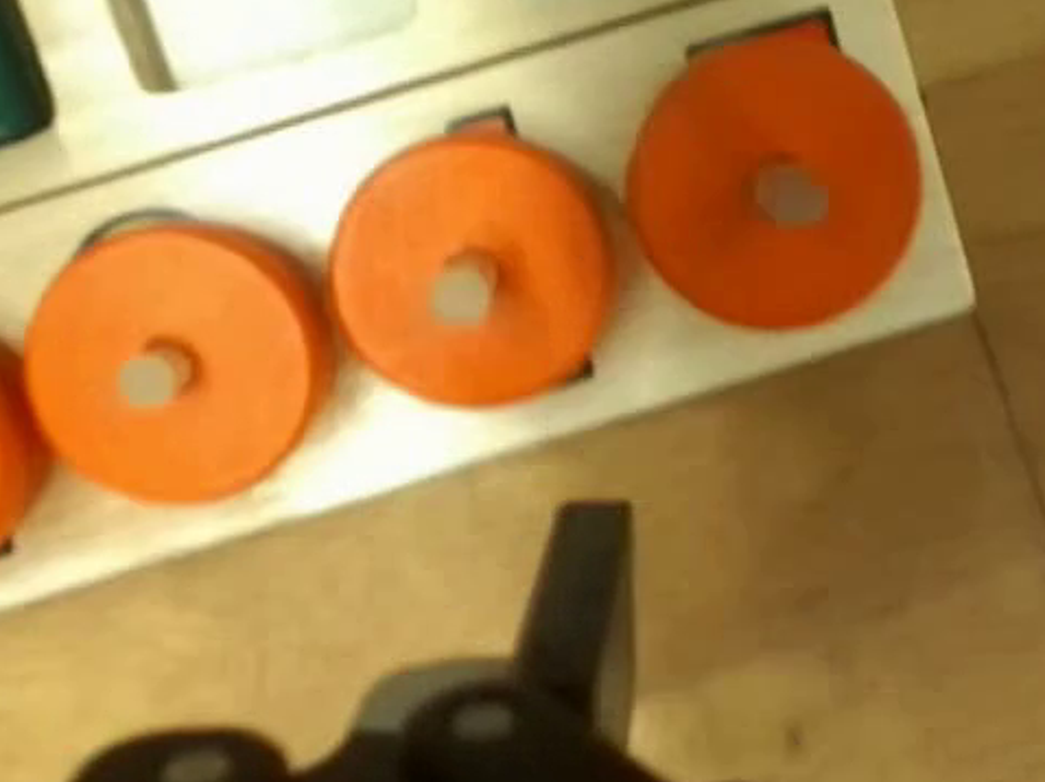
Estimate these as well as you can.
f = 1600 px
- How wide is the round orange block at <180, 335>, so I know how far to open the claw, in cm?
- about 3.8 cm
